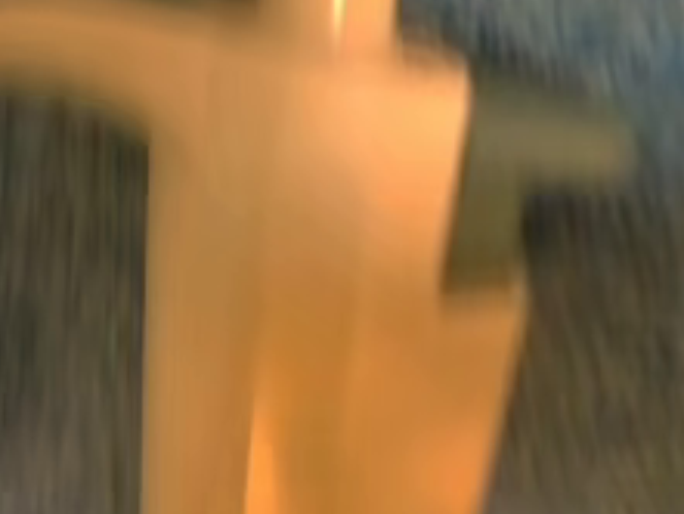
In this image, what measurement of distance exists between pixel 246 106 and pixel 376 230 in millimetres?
15

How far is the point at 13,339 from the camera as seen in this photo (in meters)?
0.11

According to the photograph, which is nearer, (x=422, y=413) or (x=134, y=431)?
(x=422, y=413)

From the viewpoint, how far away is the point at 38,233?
10.9cm

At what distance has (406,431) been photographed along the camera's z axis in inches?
3.74

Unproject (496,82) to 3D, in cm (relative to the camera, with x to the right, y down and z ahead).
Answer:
(1.5, -1.7, 9.8)

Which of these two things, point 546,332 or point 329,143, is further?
point 546,332

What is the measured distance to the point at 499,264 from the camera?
99 millimetres

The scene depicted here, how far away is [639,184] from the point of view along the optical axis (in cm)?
10.1

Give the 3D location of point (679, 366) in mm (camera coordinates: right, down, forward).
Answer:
(37, 12, 107)

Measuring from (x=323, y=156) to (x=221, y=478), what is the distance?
0.03 metres

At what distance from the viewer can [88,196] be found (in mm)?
107

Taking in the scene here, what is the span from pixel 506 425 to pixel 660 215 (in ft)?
0.10

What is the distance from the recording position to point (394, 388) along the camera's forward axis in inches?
3.65

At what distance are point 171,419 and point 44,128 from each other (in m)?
0.03

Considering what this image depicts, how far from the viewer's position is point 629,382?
10.8cm

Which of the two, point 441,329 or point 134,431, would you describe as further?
point 134,431

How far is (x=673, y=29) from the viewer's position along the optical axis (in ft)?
0.31

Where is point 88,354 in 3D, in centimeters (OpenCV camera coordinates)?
(-2.8, 1.1, 11.3)

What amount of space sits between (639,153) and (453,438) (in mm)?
34
